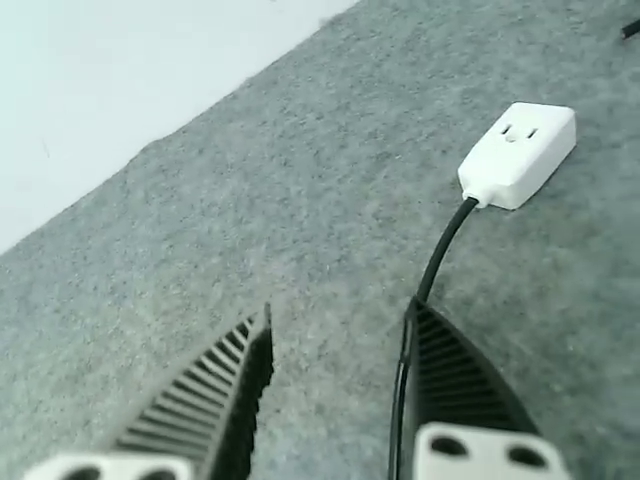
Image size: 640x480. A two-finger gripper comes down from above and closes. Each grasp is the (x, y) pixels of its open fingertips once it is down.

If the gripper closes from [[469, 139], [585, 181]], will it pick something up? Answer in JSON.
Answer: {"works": true}

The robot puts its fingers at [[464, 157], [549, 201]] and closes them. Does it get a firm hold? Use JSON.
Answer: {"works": true}

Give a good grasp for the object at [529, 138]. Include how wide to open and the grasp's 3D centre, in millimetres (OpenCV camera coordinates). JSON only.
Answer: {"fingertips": [[446, 174], [542, 216]], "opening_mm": 51, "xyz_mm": [78, -21, 204]}

